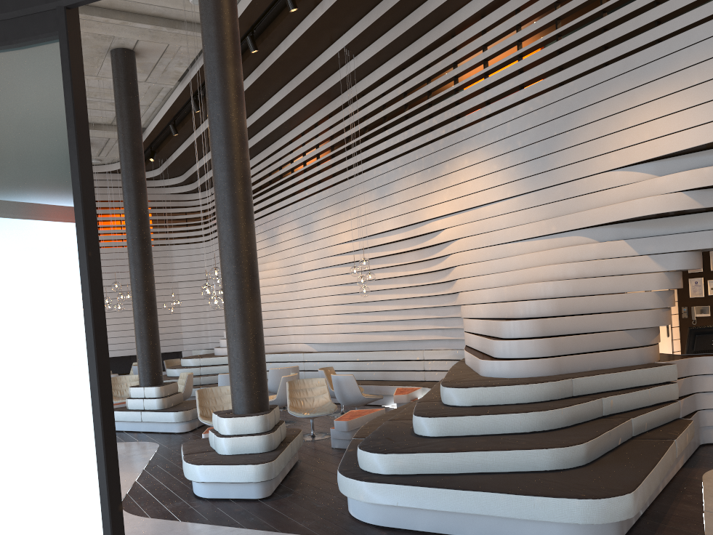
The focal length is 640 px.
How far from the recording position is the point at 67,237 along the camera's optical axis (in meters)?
1.69

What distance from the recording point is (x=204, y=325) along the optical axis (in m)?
18.2

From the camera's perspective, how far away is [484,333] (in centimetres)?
723

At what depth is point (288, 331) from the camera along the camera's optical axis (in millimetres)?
13420

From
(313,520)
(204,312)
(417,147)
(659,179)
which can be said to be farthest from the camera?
(204,312)

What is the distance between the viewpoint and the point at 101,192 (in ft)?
58.7

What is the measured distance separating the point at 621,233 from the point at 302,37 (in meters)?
5.71

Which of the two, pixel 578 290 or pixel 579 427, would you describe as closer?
pixel 579 427

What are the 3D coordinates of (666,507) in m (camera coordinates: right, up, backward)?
(2.32, -1.79, -4.64)

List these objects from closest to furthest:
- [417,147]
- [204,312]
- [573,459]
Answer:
[573,459], [417,147], [204,312]

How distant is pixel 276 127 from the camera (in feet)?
42.9

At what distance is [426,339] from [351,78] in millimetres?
4415

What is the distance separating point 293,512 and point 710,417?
14.3ft

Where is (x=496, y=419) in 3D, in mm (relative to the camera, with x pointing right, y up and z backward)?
(1123, -1216, -5060)

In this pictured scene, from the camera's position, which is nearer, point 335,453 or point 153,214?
point 335,453

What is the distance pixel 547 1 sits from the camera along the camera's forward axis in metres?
7.46

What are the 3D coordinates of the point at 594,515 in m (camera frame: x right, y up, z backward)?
(1.48, -1.53, -3.83)

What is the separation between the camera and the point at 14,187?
5.67ft

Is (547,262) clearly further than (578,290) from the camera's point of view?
Yes

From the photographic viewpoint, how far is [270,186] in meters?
14.3

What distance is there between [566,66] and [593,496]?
506 cm

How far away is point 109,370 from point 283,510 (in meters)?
4.01

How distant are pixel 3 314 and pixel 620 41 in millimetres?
6612
